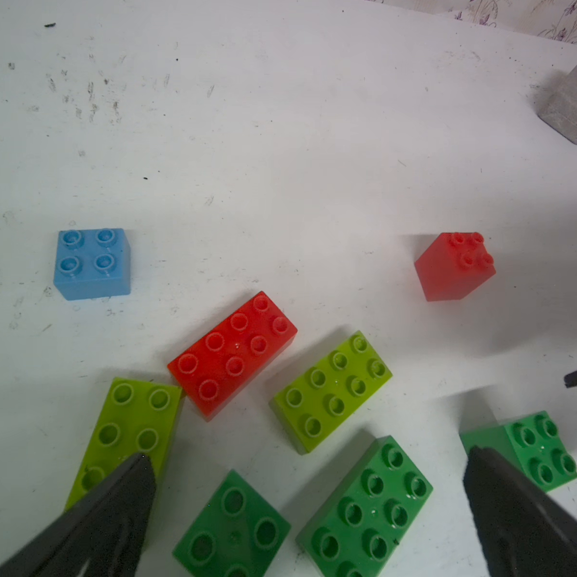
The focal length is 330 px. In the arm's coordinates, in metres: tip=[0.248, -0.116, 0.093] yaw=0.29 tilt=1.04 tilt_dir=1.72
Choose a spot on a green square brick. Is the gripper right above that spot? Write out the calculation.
Green square brick: pixel (232, 525)
Going straight down, the gripper lands at: (275, 480)
Error right in the image ≈ -0.020 m
Error up in the image ≈ -0.015 m
Image right, in the arm's axes = (cos(yaw), sin(yaw)) = (cos(0.29), sin(0.29)) = (0.958, 0.286)
Image up, in the arm's axes = (-sin(yaw), cos(yaw)) = (-0.286, 0.958)
Move = error right × image right + error up × image up = -0.020 × (0.958, 0.286) + (-0.015) × (-0.286, 0.958) = (-0.015, -0.020) m
Target = tip + move = (0.248, -0.116) + (-0.015, -0.020) = (0.233, -0.136) m
Length of the move = √((-0.015)² + (-0.020)²) = 0.025 m
Lined up (within 0.02 m)? 0.025 ≥ 0.02, so no
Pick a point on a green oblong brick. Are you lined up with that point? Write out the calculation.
Green oblong brick: pixel (365, 504)
Going straight down, the gripper lands at: (275, 480)
Error right in the image ≈ 0.041 m
Error up in the image ≈ -0.009 m
Image right, in the arm's axes = (cos(yaw), sin(yaw)) = (cos(0.29), sin(0.29)) = (0.958, 0.286)
Image up, in the arm's axes = (-sin(yaw), cos(yaw)) = (-0.286, 0.958)
Move = error right × image right + error up × image up = 0.041 × (0.958, 0.286) + (-0.009) × (-0.286, 0.958) = (0.042, 0.003) m
Target = tip + move = (0.248, -0.116) + (0.042, 0.003) = (0.290, -0.113) m
Length of the move = √(0.042² + 0.003²) = 0.042 m
Lined up (within 0.02 m)? 0.042 ≥ 0.02, so no
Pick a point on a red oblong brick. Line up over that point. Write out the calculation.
Red oblong brick: pixel (232, 355)
Going straight down, the gripper lands at: (275, 480)
Error right in the image ≈ -0.029 m
Error up in the image ≈ 0.054 m
Image right, in the arm's axes = (cos(yaw), sin(yaw)) = (cos(0.29), sin(0.29)) = (0.958, 0.286)
Image up, in the arm's axes = (-sin(yaw), cos(yaw)) = (-0.286, 0.958)
Move = error right × image right + error up × image up = -0.029 × (0.958, 0.286) + 0.054 × (-0.286, 0.958) = (-0.043, 0.043) m
Target = tip + move = (0.248, -0.116) + (-0.043, 0.043) = (0.205, -0.073) m
Length of the move = √((-0.043)² + 0.043²) = 0.061 m
Lined up before moving (within 0.02 m)? 0.061 ≥ 0.02, so no
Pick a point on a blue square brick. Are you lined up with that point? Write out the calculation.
Blue square brick: pixel (92, 264)
Going straight down, the gripper lands at: (275, 480)
Error right in the image ≈ -0.107 m
Error up in the image ≈ 0.092 m
Image right, in the arm's axes = (cos(yaw), sin(yaw)) = (cos(0.29), sin(0.29)) = (0.958, 0.286)
Image up, in the arm's axes = (-sin(yaw), cos(yaw)) = (-0.286, 0.958)
Move = error right × image right + error up × image up = -0.107 × (0.958, 0.286) + 0.092 × (-0.286, 0.958) = (-0.129, 0.058) m
Target = tip + move = (0.248, -0.116) + (-0.129, 0.058) = (0.119, -0.058) m
Length of the move = √((-0.129)² + 0.058²) = 0.141 m
Lined up (within 0.02 m)? 0.141 ≥ 0.02, so no
